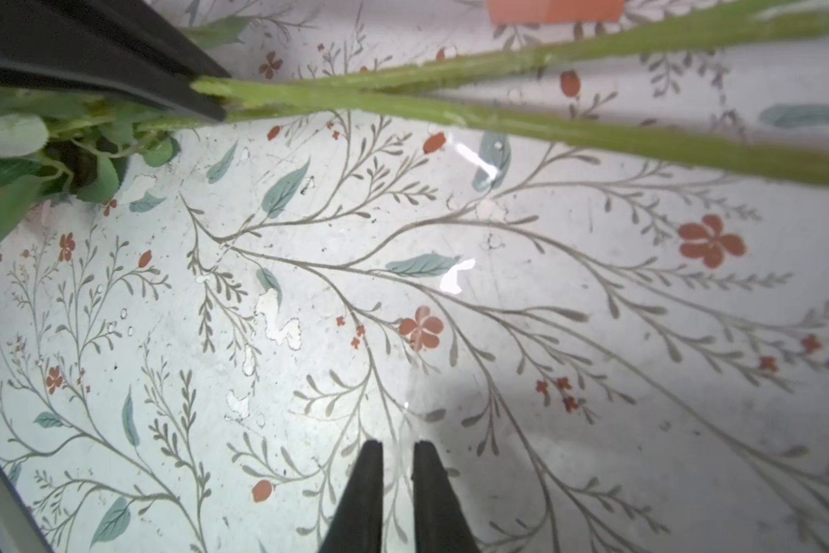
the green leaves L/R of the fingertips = left
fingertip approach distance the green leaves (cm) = 13.2
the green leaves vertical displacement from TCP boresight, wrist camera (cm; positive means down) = -4.6
